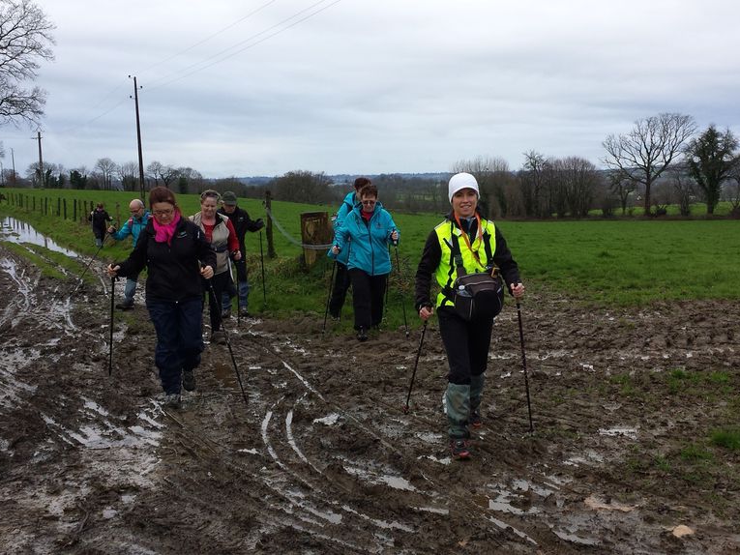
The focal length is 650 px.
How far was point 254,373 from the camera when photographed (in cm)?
813

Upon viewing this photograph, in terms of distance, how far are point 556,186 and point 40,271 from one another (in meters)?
60.4

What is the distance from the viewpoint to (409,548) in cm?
411

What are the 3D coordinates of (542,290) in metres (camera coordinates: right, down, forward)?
(3.65, 0.28, 13.75)

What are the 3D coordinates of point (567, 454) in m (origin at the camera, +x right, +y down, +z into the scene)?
(1.66, 1.50, 5.46)

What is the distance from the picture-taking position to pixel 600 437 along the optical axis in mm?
5817

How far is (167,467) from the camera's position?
5.38 m

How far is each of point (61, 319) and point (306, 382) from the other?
20.8 feet

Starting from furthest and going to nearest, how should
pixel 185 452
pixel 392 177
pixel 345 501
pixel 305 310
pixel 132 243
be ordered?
pixel 392 177, pixel 132 243, pixel 305 310, pixel 185 452, pixel 345 501

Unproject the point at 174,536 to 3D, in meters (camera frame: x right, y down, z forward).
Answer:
(-1.27, 1.69, 4.28)

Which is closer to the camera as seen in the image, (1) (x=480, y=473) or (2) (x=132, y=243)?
(1) (x=480, y=473)

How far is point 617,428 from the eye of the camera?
6.02 metres

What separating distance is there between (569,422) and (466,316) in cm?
175

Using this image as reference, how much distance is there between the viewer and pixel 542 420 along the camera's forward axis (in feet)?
20.5

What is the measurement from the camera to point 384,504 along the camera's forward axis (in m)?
4.68

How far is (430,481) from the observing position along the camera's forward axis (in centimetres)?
502

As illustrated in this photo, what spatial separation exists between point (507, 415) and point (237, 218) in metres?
6.69

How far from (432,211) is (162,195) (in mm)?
58205

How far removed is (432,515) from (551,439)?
1.76m

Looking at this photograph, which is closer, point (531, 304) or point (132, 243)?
point (531, 304)

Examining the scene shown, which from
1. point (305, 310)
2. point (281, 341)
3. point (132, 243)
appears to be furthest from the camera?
point (132, 243)

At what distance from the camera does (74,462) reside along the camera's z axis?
5508 millimetres

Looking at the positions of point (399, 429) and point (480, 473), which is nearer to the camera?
point (480, 473)
